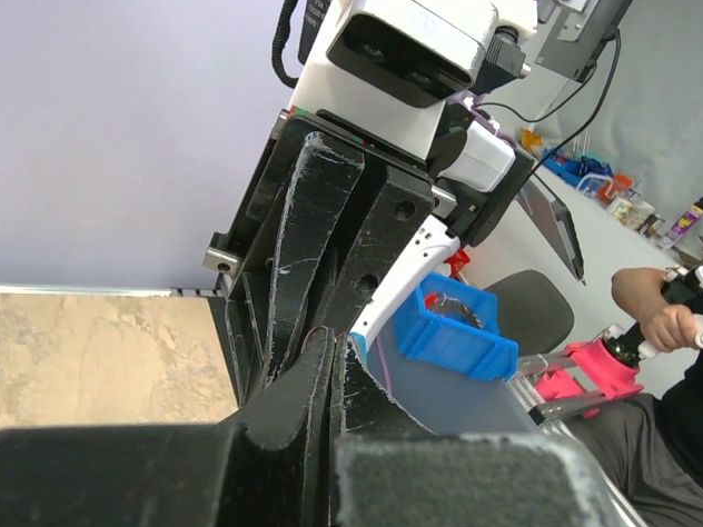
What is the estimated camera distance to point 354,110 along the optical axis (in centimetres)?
16.4

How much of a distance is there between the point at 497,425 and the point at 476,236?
0.423 m

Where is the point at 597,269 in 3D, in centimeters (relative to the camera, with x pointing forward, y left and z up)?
(225.9, -130.7, -3.3)

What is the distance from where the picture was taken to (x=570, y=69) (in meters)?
0.621

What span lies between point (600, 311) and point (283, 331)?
246.4cm

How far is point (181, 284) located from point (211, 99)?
32.3cm

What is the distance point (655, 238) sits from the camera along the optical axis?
2144 mm

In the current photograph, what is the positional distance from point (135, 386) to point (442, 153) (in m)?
0.479

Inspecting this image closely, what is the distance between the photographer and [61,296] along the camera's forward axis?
0.605 metres

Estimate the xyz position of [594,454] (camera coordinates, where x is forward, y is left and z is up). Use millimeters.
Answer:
(919, -529, -415)

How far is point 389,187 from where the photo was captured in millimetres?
156

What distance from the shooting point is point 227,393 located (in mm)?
595

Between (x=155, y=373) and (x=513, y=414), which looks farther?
(x=513, y=414)

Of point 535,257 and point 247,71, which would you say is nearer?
point 247,71

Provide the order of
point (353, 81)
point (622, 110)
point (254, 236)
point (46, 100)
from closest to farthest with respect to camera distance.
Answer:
point (353, 81), point (254, 236), point (46, 100), point (622, 110)

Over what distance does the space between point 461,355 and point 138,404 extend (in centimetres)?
53.8

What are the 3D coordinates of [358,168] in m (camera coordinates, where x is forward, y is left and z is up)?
(0.152, -0.003, 0.033)

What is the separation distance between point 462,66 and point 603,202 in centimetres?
262.6

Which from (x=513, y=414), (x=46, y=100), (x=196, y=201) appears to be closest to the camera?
(x=46, y=100)

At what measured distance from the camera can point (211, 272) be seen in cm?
76.6

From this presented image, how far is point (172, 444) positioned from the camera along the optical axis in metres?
0.033

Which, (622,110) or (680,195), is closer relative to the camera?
(680,195)

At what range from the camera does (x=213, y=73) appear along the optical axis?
56.4 centimetres
